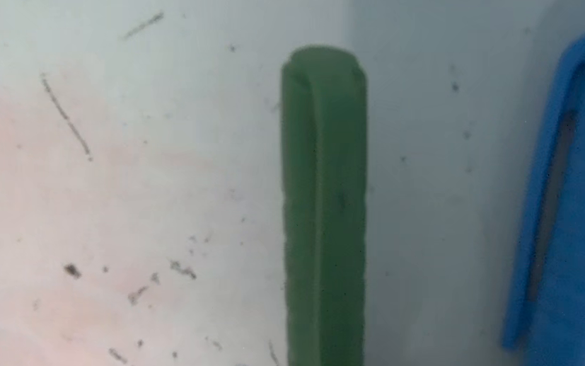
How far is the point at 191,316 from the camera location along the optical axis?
101 mm

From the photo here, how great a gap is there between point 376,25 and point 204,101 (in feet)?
0.113

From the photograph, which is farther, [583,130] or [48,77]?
[48,77]

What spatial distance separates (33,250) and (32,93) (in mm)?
32

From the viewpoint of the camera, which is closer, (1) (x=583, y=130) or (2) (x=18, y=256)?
(1) (x=583, y=130)

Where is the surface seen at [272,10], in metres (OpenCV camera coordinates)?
(-0.003, -0.028, 0.086)

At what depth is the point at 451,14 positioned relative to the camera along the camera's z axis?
7.8 cm

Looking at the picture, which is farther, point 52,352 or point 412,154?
point 52,352

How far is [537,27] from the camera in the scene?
0.075 meters

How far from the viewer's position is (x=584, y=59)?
68mm

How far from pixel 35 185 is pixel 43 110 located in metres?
0.015

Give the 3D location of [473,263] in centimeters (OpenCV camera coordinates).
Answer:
(3.3, 1.4, 8.3)

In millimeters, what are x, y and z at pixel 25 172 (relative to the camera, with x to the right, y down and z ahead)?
(-57, -2, 107)

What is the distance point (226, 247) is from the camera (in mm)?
96

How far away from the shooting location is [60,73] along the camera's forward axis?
10.0cm

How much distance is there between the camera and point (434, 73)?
0.080m

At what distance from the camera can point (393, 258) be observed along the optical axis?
87mm

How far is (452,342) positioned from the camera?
86 millimetres

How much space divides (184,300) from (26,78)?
0.054 metres
